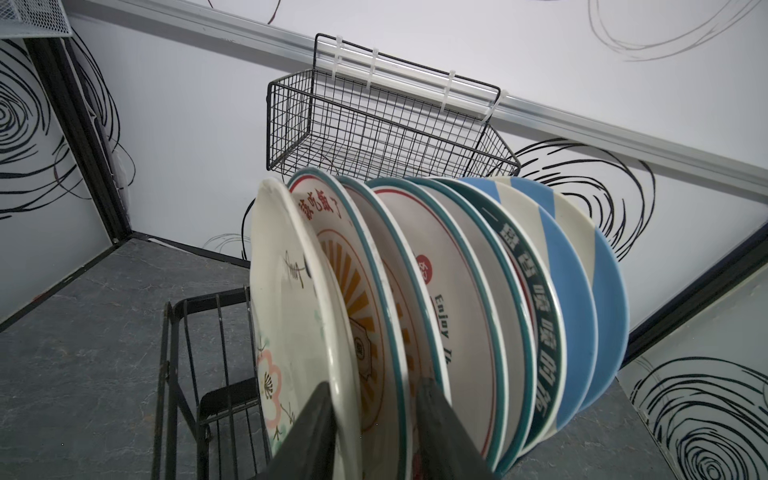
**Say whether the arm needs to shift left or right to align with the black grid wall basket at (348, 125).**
left

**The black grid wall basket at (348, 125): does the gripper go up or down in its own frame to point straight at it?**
up

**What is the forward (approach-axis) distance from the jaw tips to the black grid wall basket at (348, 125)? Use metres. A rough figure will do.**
0.40 metres

